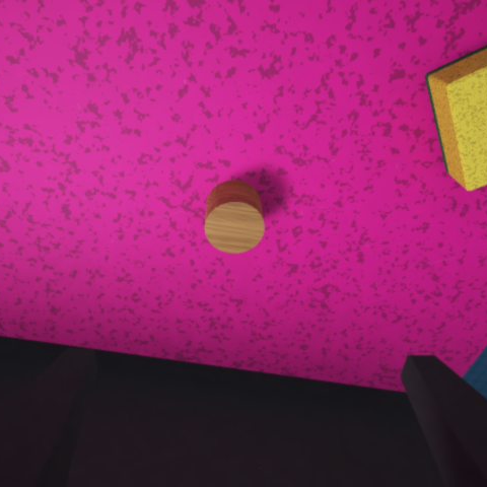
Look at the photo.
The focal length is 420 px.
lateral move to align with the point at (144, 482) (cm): left by 8.6
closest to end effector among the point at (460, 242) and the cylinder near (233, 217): cylinder near (233, 217)
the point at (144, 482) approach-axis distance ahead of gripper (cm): 16.6
